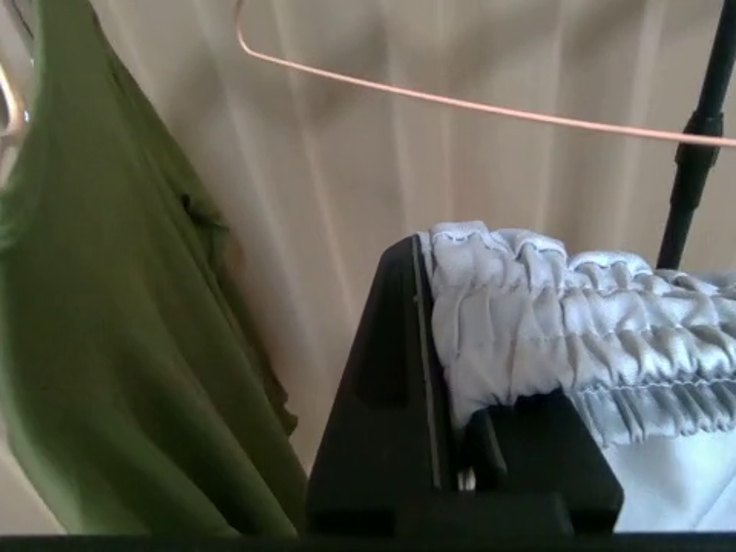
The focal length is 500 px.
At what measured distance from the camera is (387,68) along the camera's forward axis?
0.553 metres

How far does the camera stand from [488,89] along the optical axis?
0.603m

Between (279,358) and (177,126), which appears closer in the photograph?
(177,126)

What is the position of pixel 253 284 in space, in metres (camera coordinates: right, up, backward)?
(-0.150, -0.011, -0.672)

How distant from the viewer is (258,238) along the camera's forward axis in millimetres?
628

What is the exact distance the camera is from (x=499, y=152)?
2.162 ft

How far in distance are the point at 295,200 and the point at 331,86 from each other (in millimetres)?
141

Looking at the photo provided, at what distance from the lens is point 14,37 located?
438 mm

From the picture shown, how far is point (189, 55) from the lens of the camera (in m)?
0.489

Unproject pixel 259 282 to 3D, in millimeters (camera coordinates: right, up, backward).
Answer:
(-142, -9, -672)

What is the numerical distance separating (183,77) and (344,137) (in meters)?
0.179

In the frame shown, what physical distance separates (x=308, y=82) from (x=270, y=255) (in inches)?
8.68

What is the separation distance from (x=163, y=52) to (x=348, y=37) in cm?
18.3

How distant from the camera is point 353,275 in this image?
2.306 ft

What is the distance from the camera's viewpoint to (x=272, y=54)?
51.0cm

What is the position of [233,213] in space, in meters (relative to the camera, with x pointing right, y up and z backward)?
(-0.157, 0.074, -0.601)

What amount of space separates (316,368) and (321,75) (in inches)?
17.56

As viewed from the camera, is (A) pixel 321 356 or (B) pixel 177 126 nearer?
(B) pixel 177 126

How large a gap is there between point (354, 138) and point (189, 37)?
0.200 meters

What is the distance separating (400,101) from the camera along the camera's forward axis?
0.582 metres
